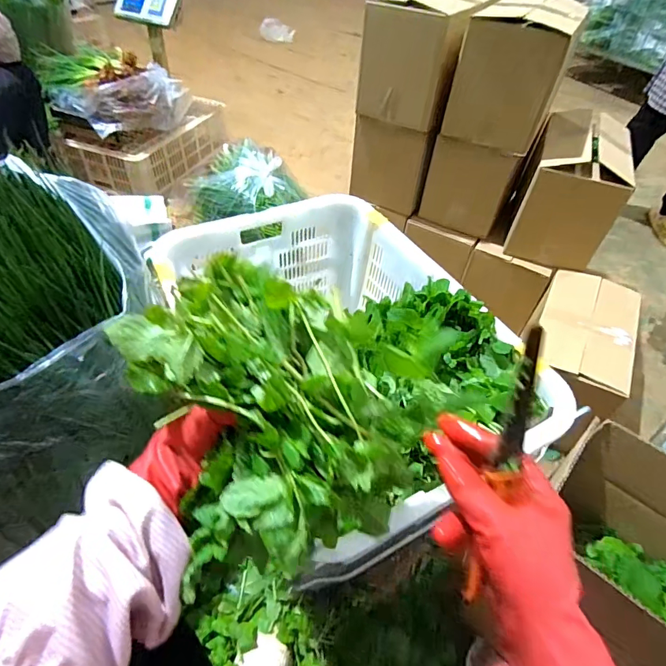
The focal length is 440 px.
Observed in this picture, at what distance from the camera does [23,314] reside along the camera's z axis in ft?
1.49

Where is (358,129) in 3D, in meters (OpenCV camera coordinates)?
(0.059, -0.483, 1.031)

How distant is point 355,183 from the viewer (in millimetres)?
1127

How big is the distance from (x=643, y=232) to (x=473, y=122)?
829mm

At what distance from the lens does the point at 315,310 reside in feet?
1.14

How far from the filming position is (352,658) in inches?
24.95

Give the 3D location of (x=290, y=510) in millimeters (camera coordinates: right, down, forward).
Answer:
(-28, 117, 288)

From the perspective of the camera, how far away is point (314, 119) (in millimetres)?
1945

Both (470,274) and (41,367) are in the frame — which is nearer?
(41,367)

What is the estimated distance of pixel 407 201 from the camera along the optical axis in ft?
3.59

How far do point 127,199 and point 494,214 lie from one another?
946 mm

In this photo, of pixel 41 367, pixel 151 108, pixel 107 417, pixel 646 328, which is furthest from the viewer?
pixel 151 108

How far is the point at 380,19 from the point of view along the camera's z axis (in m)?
0.85

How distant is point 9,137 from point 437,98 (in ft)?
3.83

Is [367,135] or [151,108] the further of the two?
[151,108]

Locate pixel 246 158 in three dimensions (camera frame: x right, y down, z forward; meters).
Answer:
(-0.259, -0.519, 1.289)

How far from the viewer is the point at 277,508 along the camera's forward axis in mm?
288

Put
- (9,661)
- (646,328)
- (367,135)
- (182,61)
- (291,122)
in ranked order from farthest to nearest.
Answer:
(182,61) > (291,122) > (646,328) > (367,135) > (9,661)

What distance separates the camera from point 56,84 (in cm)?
127.1

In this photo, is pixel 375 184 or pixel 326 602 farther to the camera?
pixel 375 184

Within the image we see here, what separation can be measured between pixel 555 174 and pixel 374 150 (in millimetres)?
404

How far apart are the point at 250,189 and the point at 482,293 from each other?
699mm

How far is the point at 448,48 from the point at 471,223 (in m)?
0.37
